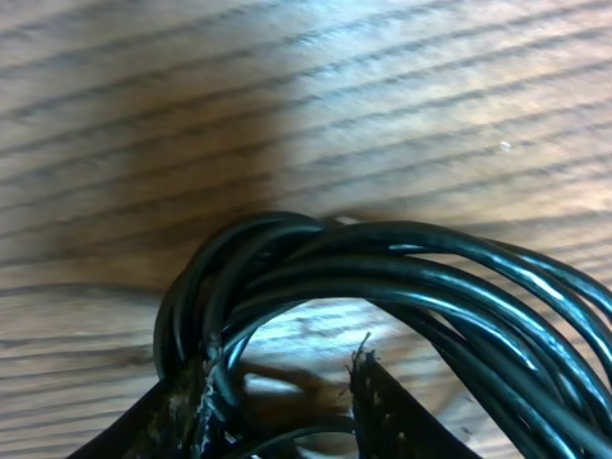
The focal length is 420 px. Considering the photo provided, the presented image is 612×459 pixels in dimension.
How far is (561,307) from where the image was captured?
0.357ft

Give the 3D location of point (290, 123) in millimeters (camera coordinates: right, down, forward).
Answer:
(-4, -25, 97)

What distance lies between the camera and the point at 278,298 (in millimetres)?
99

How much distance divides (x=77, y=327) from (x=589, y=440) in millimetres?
126

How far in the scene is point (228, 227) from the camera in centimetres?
10.1

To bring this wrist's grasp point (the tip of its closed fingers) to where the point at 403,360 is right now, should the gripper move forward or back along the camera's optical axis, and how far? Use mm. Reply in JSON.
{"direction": "forward", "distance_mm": 29}

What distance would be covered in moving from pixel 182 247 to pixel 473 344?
0.250 feet

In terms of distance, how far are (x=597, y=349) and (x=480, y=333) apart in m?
0.035

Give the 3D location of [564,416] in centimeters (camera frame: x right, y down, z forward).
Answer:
(6.0, 4.3, 9.8)

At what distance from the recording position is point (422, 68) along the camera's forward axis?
0.320 feet

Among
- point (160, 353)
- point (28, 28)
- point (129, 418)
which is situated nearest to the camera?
point (129, 418)

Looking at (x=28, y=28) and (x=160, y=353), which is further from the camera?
(x=160, y=353)

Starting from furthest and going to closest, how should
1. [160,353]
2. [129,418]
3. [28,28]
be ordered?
[160,353]
[28,28]
[129,418]

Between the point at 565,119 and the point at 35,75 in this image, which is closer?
the point at 35,75

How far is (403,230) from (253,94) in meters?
0.048

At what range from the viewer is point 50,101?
0.286 feet

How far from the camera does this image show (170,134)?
0.306 feet

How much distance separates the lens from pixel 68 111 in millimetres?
88

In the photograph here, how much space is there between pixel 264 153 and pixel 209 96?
1.8cm

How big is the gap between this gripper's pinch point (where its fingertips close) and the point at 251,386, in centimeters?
2.8

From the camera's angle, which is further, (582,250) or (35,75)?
(582,250)

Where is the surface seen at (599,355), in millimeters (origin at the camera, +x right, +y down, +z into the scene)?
(77, 33, 111)

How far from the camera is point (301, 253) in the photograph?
102 millimetres

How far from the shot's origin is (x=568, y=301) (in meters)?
0.108

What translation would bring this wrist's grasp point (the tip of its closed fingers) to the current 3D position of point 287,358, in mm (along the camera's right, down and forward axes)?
(0, 3, 23)

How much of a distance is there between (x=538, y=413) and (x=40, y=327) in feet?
0.410

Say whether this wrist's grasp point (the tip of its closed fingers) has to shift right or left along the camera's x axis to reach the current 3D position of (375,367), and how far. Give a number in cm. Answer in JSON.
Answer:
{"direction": "right", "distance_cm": 2.0}
